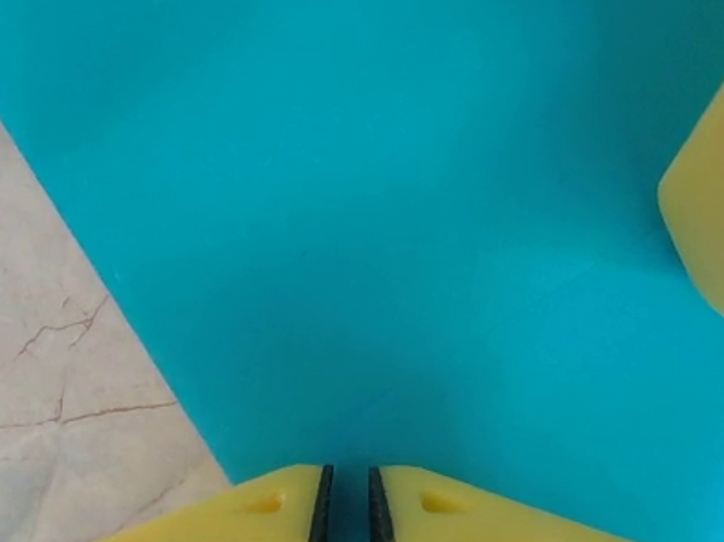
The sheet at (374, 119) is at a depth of 85 mm.
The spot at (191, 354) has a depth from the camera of 92 mm.
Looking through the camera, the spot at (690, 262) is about 83 mm away.
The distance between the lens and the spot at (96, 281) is 92 mm.
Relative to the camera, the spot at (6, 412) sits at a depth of 96 mm.
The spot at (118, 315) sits 93 mm from the camera.
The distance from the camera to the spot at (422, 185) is 87 mm.
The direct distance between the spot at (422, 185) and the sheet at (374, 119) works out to 10 mm.
